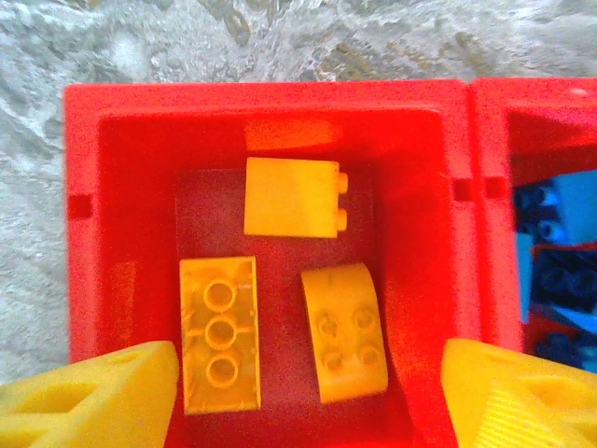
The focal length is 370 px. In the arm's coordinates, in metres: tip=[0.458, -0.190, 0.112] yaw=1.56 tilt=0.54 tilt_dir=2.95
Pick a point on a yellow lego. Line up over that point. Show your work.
Yellow lego: pixel (291, 195)
Going straight down, the gripper lands at: (289, 312)
Error right in the image ~ -0.001 m
Error up in the image ~ 0.052 m
Image right, in the arm's axes = (cos(yaw), sin(yaw)) = (cos(1.56), sin(1.56)) = (0.011, 1.000)
Image up, in the arm's axes = (-sin(yaw), cos(yaw)) = (-1.000, 0.011)
Move = error right * image right + error up * image up = -0.001 * (0.011, 1.000) + 0.052 * (-1.000, 0.011) = (-0.052, 0.000) m
Goal = tip + move = (0.458, -0.190) + (-0.052, 0.000) = (0.406, -0.190) m
Distance to move = sqrt((-0.052)**2 + 0.000**2) = 0.052 m
Lined up already (within 0.02 m)? 0.052 >= 0.02, so no
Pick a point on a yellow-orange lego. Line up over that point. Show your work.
Yellow-orange lego: pixel (345, 324)
Going straight down, the gripper lands at: (289, 312)
Error right in the image ~ 0.024 m
Error up in the image ~ -0.004 m
Image right, in the arm's axes = (cos(yaw), sin(yaw)) = (cos(1.56), sin(1.56)) = (0.011, 1.000)
Image up, in the arm's axes = (-sin(yaw), cos(yaw)) = (-1.000, 0.011)
Move = error right * image right + error up * image up = 0.024 * (0.011, 1.000) + (-0.004) * (-1.000, 0.011) = (0.004, 0.024) m
Goal = tip + move = (0.458, -0.190) + (0.004, 0.024) = (0.462, -0.166) m
Distance to move = sqrt(0.004**2 + 0.024**2) = 0.024 m
Lined up already (within 0.02 m)? 0.024 >= 0.02, so no
